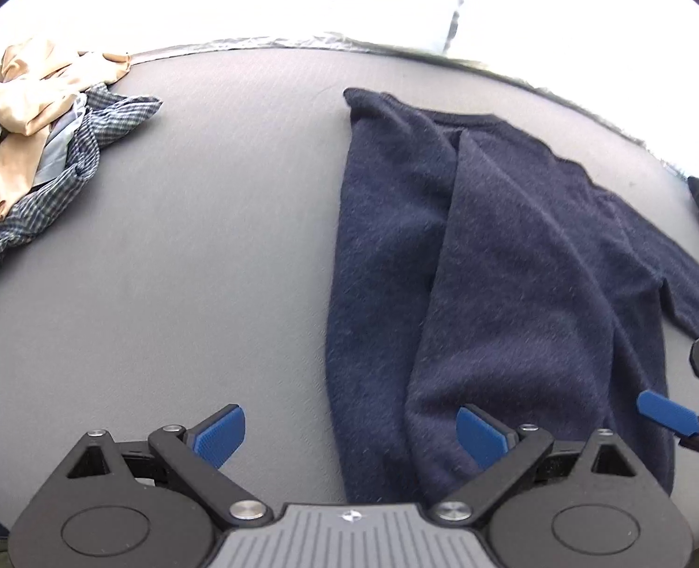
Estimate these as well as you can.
The navy sweater at (514, 276): how much farther than the point at (382, 449)?
1) 6 millimetres
2) 25 millimetres
3) 51 millimetres
4) 12 millimetres
3) 51 millimetres
The grey bench at (173, 276) is how far from the camera?
1) 260 millimetres
2) 373 millimetres
1) 260 millimetres
How far does the point at (440, 465) lie from the point of view of this shot?
1) 39 millimetres
2) 84 millimetres
3) 181 millimetres
3) 181 millimetres
Given the point at (407, 98) and the point at (441, 262), return the one closer to the camera.
1) the point at (441, 262)
2) the point at (407, 98)
1) the point at (441, 262)
Identify whichever of the point at (148, 111) and the point at (499, 385) lies farther from the camera.
1) the point at (499, 385)
2) the point at (148, 111)
2) the point at (148, 111)
In this picture, how far from the camera is the point at (359, 33)?
1) 471 millimetres
2) 243 millimetres
1) 471 millimetres
Straight-line distance, the navy sweater at (514, 276) to the grey bench at (173, 276)?
1) 97 millimetres
2) 268 millimetres
3) 161 millimetres
4) 446 millimetres
2) 268 millimetres
